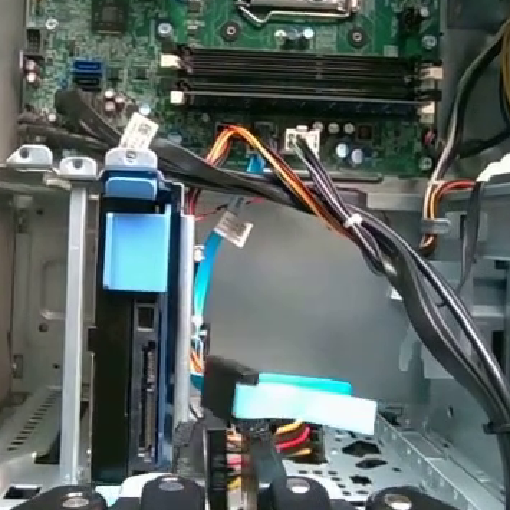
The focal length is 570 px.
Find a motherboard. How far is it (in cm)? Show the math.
Position in the image: (267, 2)
Endpoints: (28, 19), (440, 26)
Size in the image = √((440 - 28)² + (26 - 19)²) = 412 px
Actual size ≈ 24.4 cm
Depth = focal length · actual size / size in the image = 570 · 24.4 / 412 = 33.8 cm
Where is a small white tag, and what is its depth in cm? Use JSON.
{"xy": [140, 131], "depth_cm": 26.0}
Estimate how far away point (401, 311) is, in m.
0.353
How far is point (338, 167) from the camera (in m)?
0.334
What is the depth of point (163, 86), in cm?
31.5
